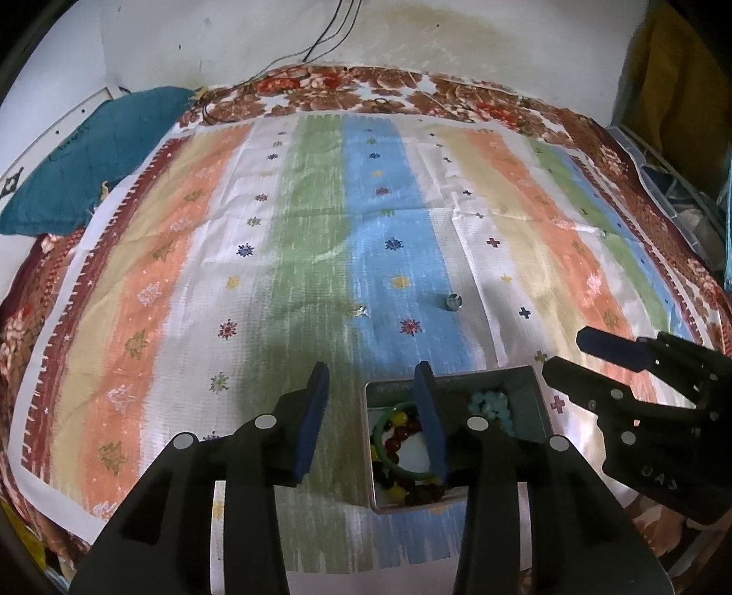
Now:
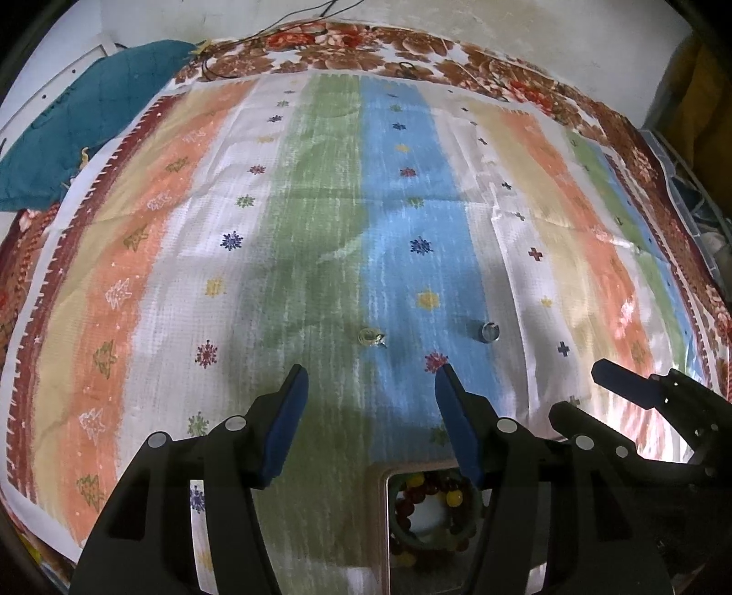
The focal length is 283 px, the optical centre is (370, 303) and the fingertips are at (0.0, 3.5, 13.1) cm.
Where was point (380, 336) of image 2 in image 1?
[362, 308]
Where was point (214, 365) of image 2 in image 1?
[234, 336]
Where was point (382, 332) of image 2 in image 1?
[364, 306]
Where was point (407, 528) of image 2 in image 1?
[395, 462]
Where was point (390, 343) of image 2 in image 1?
[371, 314]
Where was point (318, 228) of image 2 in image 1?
[312, 238]
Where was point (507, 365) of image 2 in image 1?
[472, 327]
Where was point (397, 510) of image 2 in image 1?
[386, 445]
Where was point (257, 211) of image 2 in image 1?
[264, 228]
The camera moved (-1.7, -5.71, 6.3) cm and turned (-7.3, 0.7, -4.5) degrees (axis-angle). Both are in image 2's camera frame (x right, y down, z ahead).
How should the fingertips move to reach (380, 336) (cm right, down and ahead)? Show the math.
Same point in image 1: (362, 308)
Lens distortion: small
With the camera's turn undone = (362, 308) rotated by (7.3, -0.7, 4.5) degrees = (360, 271)
Shift in y = 271 - 336 = -65 px
Pixels from centre = 271 - 303 = -32 px
Depth = (focal length × move down - pixels from centre × move ahead) / shift = (283 × (-5.71) - (-32) × 6.3) / (-65) = (-1615.93 - (-201.6)) / (-65) = -1414.33 / (-65) = 21.8 cm
Right of the camera = (x - centre x) × depth / focal length = (380 - 370) × 21.8 / 283 = 0.8 cm
Down from the camera = (y - centre y) × depth / focal length = (336 - 303) × 21.8 / 283 = 2.5 cm
From the fingertips = (right, down, depth) - fingertips = (0.8, 2.5, 21.8) - (0.0, 3.5, 13.1) = (0.8, -1.0, 8.7) cm
Between the fingers? no
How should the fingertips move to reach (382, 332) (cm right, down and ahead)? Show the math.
Same point in image 1: (364, 306)
Lens distortion: small
With the camera's turn undone = (364, 306) rotated by (7.3, -0.7, 4.5) degrees = (362, 269)
Shift in y = 269 - 332 = -63 px
Pixels from centre = 269 - 303 = -34 px
Depth = (focal length × move down - pixels from centre × move ahead) / shift = (283 × (-5.71) - (-34) × 6.3) / (-63) = (-1615.93 - (-214.2)) / (-63) = -1401.73 / (-63) = 22.2 cm
Right of the camera = (x - centre x) × depth / focal length = (382 - 370) × 22.2 / 283 = 0.9 cm
Down from the camera = (y - centre y) × depth / focal length = (332 - 303) × 22.2 / 283 = 2.3 cm
From the fingertips = (right, down, depth) - fingertips = (0.9, 2.3, 22.2) - (0.0, 3.5, 13.1) = (0.9, -1.2, 9.1) cm
Between the fingers? no
